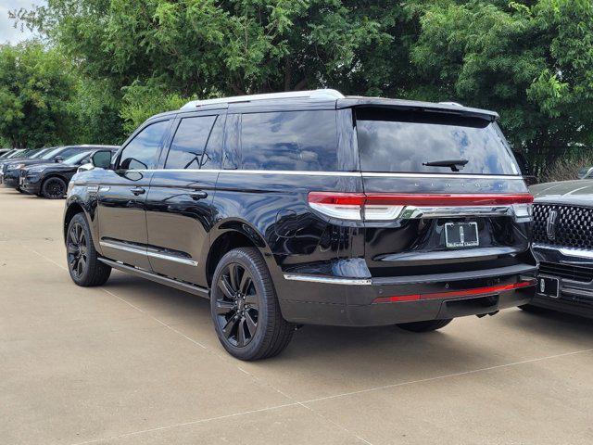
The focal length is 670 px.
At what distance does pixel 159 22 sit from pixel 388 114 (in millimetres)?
12917

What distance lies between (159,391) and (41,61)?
3312 cm

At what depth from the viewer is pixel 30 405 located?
3941 millimetres

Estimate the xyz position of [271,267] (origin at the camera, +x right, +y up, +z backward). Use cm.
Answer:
(-17, -30, -450)

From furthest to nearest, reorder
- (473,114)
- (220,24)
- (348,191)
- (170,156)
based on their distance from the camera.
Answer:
(220,24) > (170,156) > (473,114) > (348,191)

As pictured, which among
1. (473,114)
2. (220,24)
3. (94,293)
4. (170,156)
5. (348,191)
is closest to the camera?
(348,191)

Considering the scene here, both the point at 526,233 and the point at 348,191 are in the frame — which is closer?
the point at 348,191

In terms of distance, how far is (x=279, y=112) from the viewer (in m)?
4.85

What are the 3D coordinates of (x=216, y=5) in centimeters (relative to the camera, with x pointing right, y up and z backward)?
(-222, 602, -1850)

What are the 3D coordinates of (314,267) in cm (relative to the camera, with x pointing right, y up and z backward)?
(11, -28, -422)

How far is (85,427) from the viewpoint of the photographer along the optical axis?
3.66m

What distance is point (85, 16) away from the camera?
19.6m

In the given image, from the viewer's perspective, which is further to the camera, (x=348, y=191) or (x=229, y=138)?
(x=229, y=138)

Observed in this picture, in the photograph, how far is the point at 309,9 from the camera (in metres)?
19.3

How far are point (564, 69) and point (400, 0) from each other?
643 centimetres

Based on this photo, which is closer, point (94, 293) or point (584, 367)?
point (584, 367)

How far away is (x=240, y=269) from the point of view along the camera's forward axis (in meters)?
4.86

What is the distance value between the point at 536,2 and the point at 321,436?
16.0 meters

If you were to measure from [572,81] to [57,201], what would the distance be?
14.5 metres

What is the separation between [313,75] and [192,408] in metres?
18.6

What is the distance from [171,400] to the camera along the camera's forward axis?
13.4 feet

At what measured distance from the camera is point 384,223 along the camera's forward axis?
4.10 m

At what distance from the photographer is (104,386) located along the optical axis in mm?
4297
